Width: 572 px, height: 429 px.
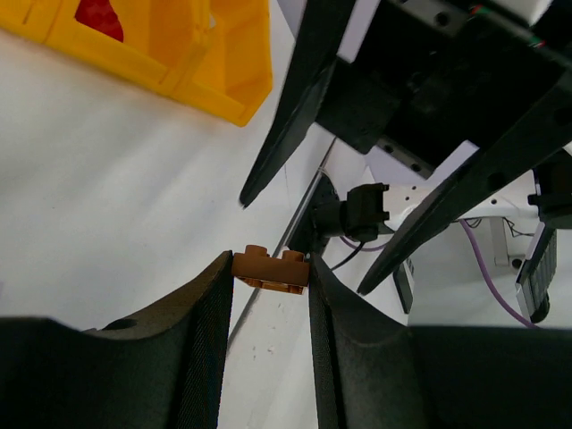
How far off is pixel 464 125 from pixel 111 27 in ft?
1.105

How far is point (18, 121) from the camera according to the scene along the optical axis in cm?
28.3

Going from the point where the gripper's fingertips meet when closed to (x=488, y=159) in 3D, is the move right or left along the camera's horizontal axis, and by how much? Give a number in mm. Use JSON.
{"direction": "right", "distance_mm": 90}

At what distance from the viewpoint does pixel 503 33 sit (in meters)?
0.131

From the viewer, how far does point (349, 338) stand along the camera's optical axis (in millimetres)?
63

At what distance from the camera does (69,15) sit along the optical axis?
0.908 ft

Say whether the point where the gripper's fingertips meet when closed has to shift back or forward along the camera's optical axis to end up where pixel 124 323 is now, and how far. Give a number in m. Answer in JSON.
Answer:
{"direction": "back", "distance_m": 0.075}

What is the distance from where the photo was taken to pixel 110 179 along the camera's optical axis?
343 mm

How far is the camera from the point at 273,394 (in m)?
0.512

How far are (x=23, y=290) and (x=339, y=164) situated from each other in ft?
1.970

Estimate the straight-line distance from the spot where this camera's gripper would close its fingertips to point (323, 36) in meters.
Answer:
0.099

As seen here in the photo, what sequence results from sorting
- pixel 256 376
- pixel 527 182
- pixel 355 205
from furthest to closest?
pixel 355 205 > pixel 256 376 > pixel 527 182

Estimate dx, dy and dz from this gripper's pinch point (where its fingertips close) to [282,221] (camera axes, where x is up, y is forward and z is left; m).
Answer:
(0.010, 0.424, -0.003)

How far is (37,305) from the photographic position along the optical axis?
0.923 ft

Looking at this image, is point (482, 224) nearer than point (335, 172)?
No

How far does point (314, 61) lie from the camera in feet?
0.514

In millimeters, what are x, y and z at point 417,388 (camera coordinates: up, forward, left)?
(-17, 34, -13)

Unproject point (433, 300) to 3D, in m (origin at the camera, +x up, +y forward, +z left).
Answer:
(-0.258, 1.067, -0.454)

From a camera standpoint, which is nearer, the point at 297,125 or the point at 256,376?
the point at 297,125

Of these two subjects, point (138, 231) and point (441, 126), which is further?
point (138, 231)

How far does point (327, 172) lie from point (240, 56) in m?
0.302

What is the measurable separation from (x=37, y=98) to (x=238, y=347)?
0.348m

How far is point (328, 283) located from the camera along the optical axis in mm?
106

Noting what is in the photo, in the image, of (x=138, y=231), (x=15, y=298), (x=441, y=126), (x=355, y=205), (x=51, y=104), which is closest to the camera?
(x=441, y=126)

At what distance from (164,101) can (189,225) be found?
0.486ft

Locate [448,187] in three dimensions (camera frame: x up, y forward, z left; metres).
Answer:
(0.013, 0.153, -0.072)

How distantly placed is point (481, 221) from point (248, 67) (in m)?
0.694
